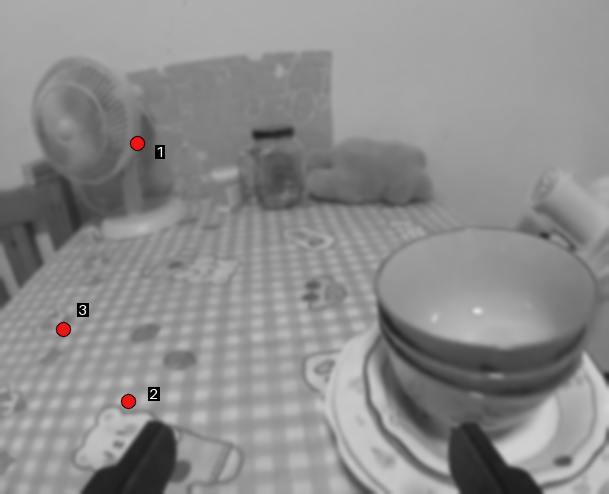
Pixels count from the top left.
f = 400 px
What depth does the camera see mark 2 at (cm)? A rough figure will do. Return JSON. {"value_cm": 29}
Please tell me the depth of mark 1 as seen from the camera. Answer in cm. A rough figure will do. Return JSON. {"value_cm": 56}
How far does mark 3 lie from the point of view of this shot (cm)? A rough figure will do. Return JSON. {"value_cm": 39}
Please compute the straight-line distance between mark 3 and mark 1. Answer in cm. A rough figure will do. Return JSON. {"value_cm": 30}
